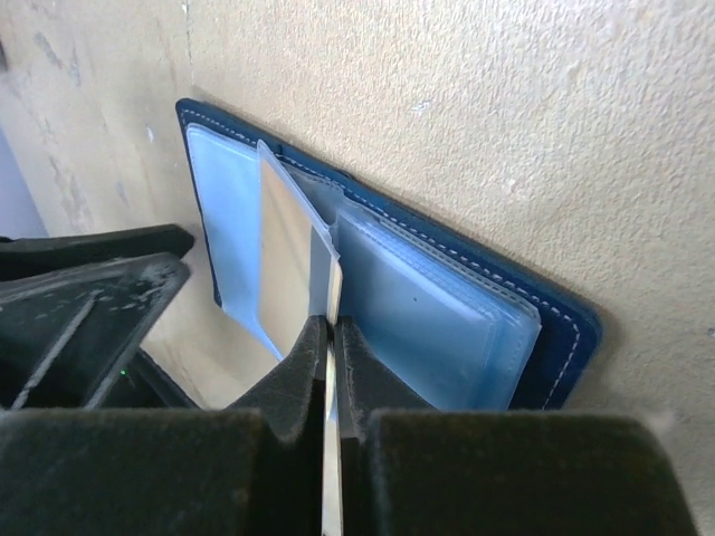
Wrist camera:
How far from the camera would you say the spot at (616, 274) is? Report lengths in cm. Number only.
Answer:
9.4
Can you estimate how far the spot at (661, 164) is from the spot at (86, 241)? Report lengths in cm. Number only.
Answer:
20.7
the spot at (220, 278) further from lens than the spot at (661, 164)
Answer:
Yes
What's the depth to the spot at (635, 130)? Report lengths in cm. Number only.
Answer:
8.2
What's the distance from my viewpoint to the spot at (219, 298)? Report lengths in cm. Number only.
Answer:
23.1
